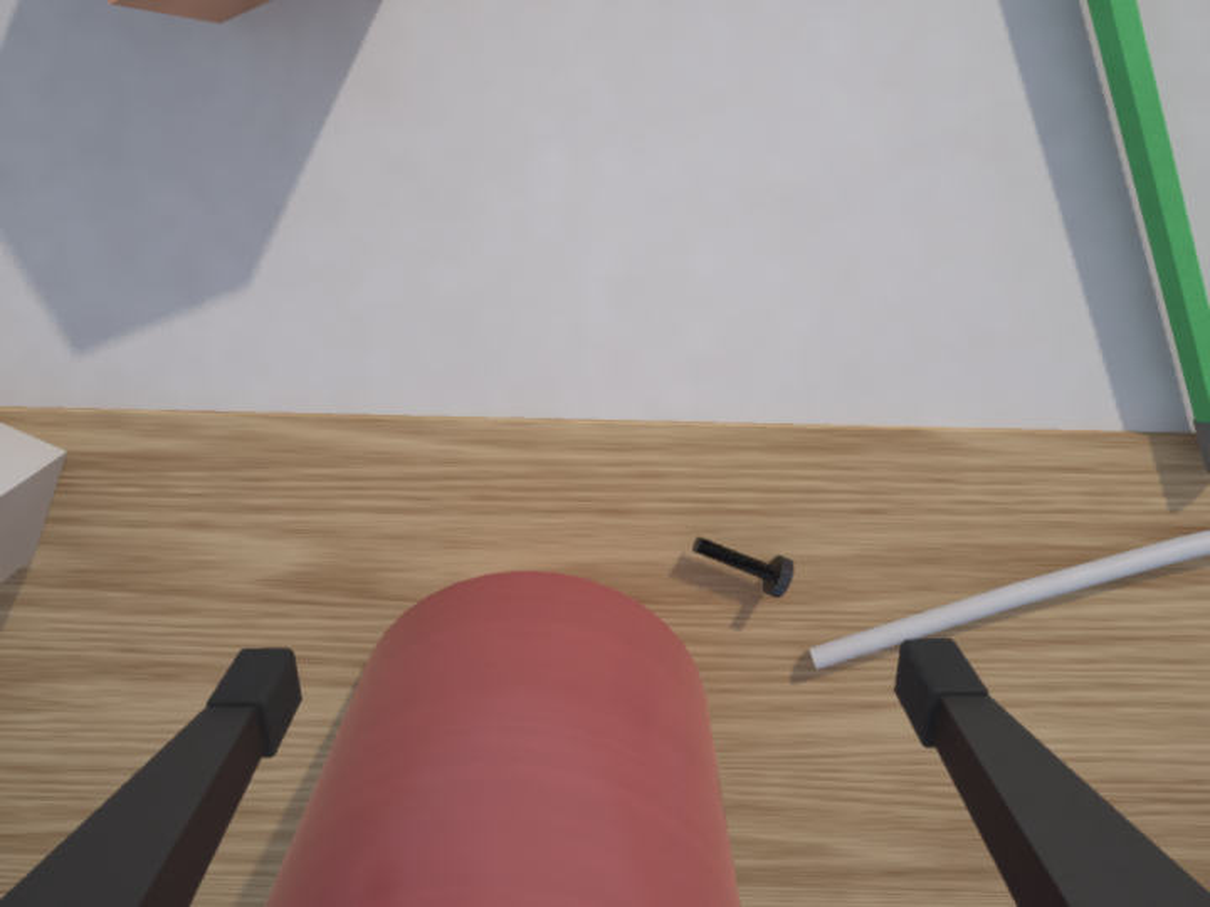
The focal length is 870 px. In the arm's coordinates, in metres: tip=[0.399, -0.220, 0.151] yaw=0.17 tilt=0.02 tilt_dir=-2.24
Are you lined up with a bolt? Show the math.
Bolt: at (745, 563)
Spot straight below the gripper: (601, 512)
Offset right in the image ~ 0.033 m
Offset up in the image ~ -0.010 m
Image right, in the arm's axes = (cos(yaw), sin(yaw)) = (cos(0.17), sin(0.17)) = (0.986, 0.169)
Image up, in the arm's axes = (-sin(yaw), cos(yaw)) = (-0.169, 0.986)
Move = offset right * image right + offset up * image up = 0.033 * (0.986, 0.169) + (-0.010) * (-0.169, 0.986) = (0.034, -0.004) m
Goal = tip + move = (0.399, -0.220) + (0.034, -0.004) = (0.433, -0.224) m
Length of the move = sqrt(0.034**2 + (-0.004)**2) = 0.034 m
Lined up (within 0.02 m)? 0.034 >= 0.02, so no
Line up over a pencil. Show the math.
Pencil: at (1158, 197)
Spot straight below the gripper: (601, 512)
Offset right in the image ~ 0.108 m
Offset up in the image ~ 0.072 m
Image right, in the arm's axes = (cos(yaw), sin(yaw)) = (cos(0.17), sin(0.17)) = (0.986, 0.169)
Image up, in the arm's axes = (-sin(yaw), cos(yaw)) = (-0.169, 0.986)
Move = offset right * image right + offset up * image up = 0.108 * (0.986, 0.169) + 0.072 * (-0.169, 0.986) = (0.094, 0.089) m
Goal = tip + move = (0.399, -0.220) + (0.094, 0.089) = (0.493, -0.131) m
Length of the move = sqrt(0.094**2 + 0.089**2) = 0.129 m
Lined up before moving (within 0.02 m)? 0.129 >= 0.02, so no
